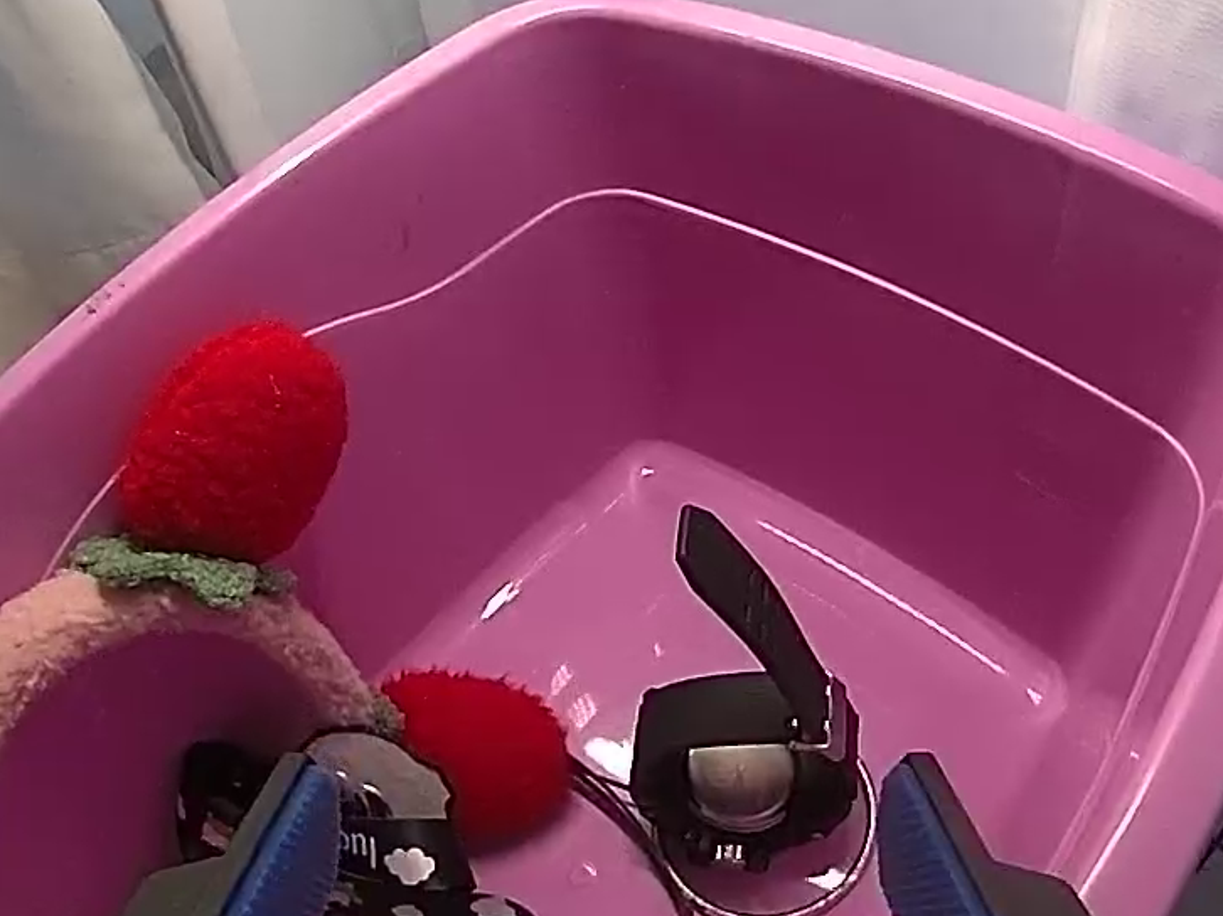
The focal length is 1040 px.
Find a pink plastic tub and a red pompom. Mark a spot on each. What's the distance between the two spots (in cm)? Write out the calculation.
Pink plastic tub: at (942, 98), depth ~ 22.5 cm
Red pompom: at (479, 746), depth ~ 31.0 cm
Offset in the image plane ~ 20.7 cm
Depth offset = 31.0 - 22.5 = 8.5 cm
Total distance = sqrt(offset in the image plane**2 + depth offset**2) = sqrt(20.7**2 + 8.5**2) = 22.4 cm
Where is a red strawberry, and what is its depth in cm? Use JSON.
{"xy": [234, 443], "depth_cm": 23.8}
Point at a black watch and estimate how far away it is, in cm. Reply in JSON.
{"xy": [748, 755], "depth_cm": 29.1}
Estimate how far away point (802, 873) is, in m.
0.307
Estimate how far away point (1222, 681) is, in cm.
13.4
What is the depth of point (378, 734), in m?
0.297
